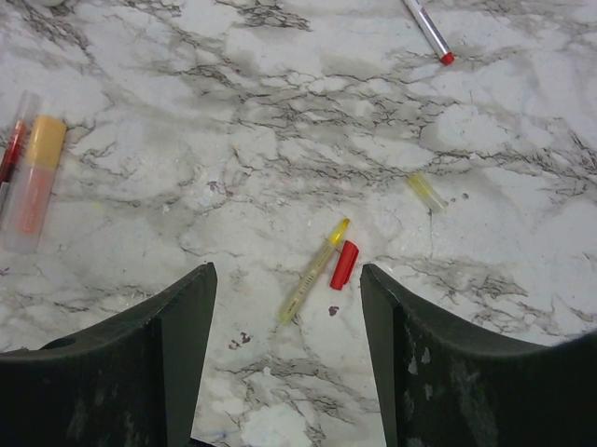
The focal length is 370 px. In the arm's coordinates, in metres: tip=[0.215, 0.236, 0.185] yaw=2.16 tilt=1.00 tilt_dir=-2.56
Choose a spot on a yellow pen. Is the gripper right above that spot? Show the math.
Yellow pen: at (303, 288)
Spot straight below the gripper: (297, 274)
Gap right in the picture ≈ 0.006 m
Gap up in the picture ≈ -0.011 m
Picture right, in the arm's axes = (cos(yaw), sin(yaw)) = (cos(2.16), sin(2.16)) = (-0.556, 0.831)
Picture up, in the arm's axes = (-sin(yaw), cos(yaw)) = (-0.831, -0.556)
Move = gap right · picture right + gap up · picture up = 0.006 · (-0.556, 0.831) + (-0.011) · (-0.831, -0.556) = (0.006, 0.011) m
Target = tip + move = (0.215, 0.236) + (0.006, 0.011) = (0.221, 0.247) m
Length of the move = √(0.006² + 0.011²) = 0.013 m
Lined up (within 0.02 m)? 0.013 < 0.02, so yes
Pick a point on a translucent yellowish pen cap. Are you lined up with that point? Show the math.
Translucent yellowish pen cap: at (337, 237)
Spot straight below the gripper: (297, 274)
Gap right in the picture ≈ 0.036 m
Gap up in the picture ≈ 0.032 m
Picture right, in the arm's axes = (cos(yaw), sin(yaw)) = (cos(2.16), sin(2.16)) = (-0.556, 0.831)
Picture up, in the arm's axes = (-sin(yaw), cos(yaw)) = (-0.831, -0.556)
Move = gap right · picture right + gap up · picture up = 0.036 · (-0.556, 0.831) + 0.032 · (-0.831, -0.556) = (-0.047, 0.012) m
Target = tip + move = (0.215, 0.236) + (-0.047, 0.012) = (0.168, 0.248) m
Length of the move = √((-0.047)² + 0.012²) = 0.049 m
Lined up (within 0.02 m)? 0.049 ≥ 0.02, so no
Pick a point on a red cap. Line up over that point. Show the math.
Red cap: at (349, 253)
Spot straight below the gripper: (297, 274)
Gap right in the picture ≈ 0.045 m
Gap up in the picture ≈ 0.017 m
Picture right, in the arm's axes = (cos(yaw), sin(yaw)) = (cos(2.16), sin(2.16)) = (-0.556, 0.831)
Picture up, in the arm's axes = (-sin(yaw), cos(yaw)) = (-0.831, -0.556)
Move = gap right · picture right + gap up · picture up = 0.045 · (-0.556, 0.831) + 0.017 · (-0.831, -0.556) = (-0.039, 0.028) m
Target = tip + move = (0.215, 0.236) + (-0.039, 0.028) = (0.176, 0.264) m
Length of the move = √((-0.039)² + 0.028²) = 0.048 m
Already lined up (within 0.02 m)? 0.048 ≥ 0.02, so no
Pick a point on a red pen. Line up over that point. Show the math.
Red pen: at (30, 100)
Spot straight below the gripper: (297, 274)
Gap right in the picture ≈ -0.235 m
Gap up in the picture ≈ 0.158 m
Picture right, in the arm's axes = (cos(yaw), sin(yaw)) = (cos(2.16), sin(2.16)) = (-0.556, 0.831)
Picture up, in the arm's axes = (-sin(yaw), cos(yaw)) = (-0.831, -0.556)
Move = gap right · picture right + gap up · picture up = -0.235 · (-0.556, 0.831) + 0.158 · (-0.831, -0.556) = (-0.001, -0.283) m
Target = tip + move = (0.215, 0.236) + (-0.001, -0.283) = (0.214, -0.047) m
Length of the move = √((-0.001)² + (-0.283)²) = 0.283 m
Already lined up (within 0.02 m)? 0.283 ≥ 0.02, so no
